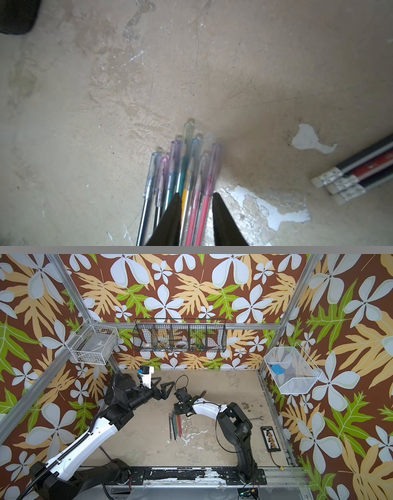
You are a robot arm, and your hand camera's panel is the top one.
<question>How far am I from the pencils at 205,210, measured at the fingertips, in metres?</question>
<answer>0.049 metres</answer>
